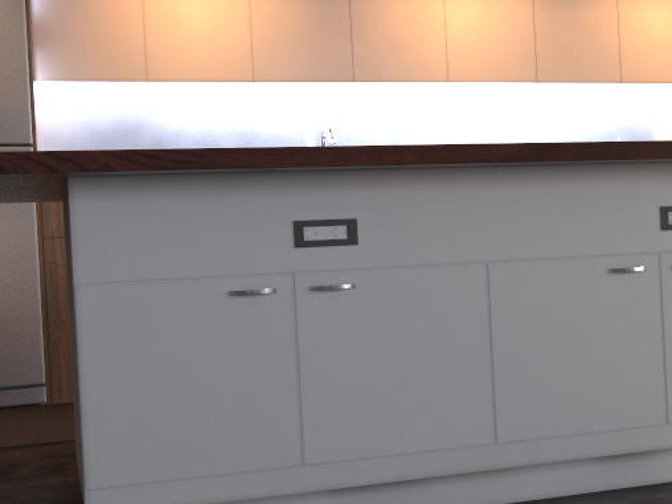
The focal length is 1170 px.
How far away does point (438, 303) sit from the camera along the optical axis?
304 centimetres

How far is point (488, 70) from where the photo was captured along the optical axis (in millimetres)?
5910

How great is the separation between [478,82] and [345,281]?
313cm

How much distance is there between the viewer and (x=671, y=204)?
320 centimetres

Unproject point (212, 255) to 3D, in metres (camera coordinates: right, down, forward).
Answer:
(-0.30, 0.01, 2.91)

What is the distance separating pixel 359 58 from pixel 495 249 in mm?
2849

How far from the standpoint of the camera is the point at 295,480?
2.95 m

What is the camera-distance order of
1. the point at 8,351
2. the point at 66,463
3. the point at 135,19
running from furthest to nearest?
the point at 135,19, the point at 8,351, the point at 66,463

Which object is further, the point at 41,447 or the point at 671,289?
the point at 41,447

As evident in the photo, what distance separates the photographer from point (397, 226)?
3020 millimetres

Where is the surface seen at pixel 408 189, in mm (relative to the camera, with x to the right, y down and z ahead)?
(187, -161, 3029)

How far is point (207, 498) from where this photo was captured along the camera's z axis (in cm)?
290

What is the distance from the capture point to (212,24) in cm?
559

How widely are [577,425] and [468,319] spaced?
1.41 ft

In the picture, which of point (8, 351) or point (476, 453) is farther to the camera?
point (8, 351)

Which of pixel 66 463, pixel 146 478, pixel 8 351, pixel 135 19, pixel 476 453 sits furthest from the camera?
pixel 135 19

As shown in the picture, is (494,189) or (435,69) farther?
(435,69)

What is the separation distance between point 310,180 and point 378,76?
9.53 feet

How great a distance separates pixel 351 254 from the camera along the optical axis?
2992mm

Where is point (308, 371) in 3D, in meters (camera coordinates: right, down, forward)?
(-0.07, 0.30, 2.96)

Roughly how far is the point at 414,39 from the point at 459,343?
3.06 meters

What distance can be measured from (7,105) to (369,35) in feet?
5.91

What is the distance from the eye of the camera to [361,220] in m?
3.00
